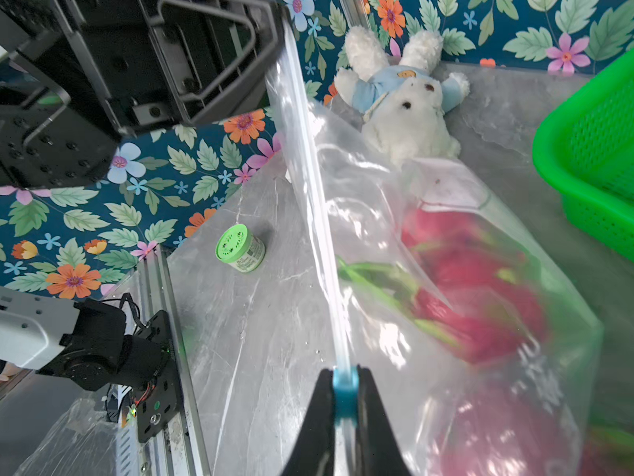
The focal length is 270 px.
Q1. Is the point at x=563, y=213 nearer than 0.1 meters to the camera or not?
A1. No.

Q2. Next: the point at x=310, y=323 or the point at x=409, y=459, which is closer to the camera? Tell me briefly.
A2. The point at x=409, y=459 is closer.

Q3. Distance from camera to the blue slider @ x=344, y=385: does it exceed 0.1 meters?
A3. No.

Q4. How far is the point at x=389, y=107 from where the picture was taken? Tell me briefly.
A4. Around 0.365 meters.

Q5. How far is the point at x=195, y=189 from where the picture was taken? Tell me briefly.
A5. 0.680 meters.

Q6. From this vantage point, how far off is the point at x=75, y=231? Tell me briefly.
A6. It's roughly 0.612 meters from the lens.

